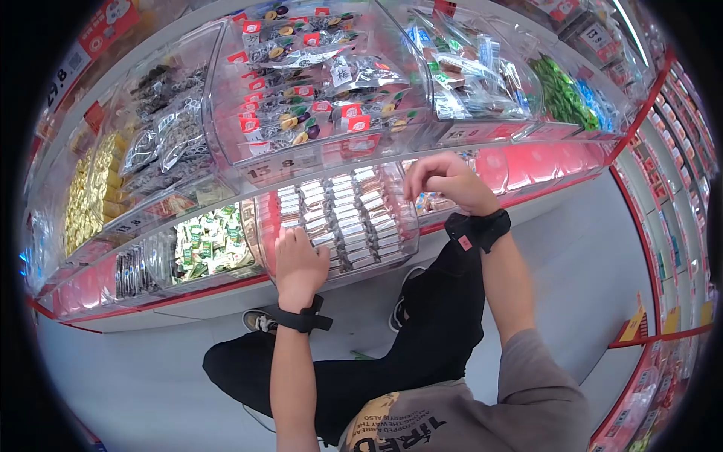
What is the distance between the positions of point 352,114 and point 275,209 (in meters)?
0.303

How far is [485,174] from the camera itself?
52.4 centimetres

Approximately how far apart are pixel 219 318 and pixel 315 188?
70.7 centimetres

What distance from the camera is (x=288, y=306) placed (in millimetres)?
294

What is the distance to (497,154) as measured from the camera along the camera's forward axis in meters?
0.531

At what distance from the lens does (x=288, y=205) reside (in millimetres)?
468

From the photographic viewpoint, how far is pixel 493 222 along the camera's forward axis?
27.9 cm

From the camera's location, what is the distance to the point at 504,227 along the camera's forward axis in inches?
11.04

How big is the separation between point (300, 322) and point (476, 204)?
0.283 metres

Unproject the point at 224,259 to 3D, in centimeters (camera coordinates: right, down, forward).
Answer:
(-30.4, 6.0, 40.3)

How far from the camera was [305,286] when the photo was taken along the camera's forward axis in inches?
11.87

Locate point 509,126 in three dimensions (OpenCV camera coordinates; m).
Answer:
(0.229, -0.175, 0.311)

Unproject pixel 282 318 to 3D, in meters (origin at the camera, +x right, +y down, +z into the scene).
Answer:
(-0.127, 0.123, 0.290)

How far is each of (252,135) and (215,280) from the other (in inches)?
11.39

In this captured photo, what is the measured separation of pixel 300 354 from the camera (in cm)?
27.7

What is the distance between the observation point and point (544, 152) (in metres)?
0.643

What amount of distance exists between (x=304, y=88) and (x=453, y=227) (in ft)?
0.896
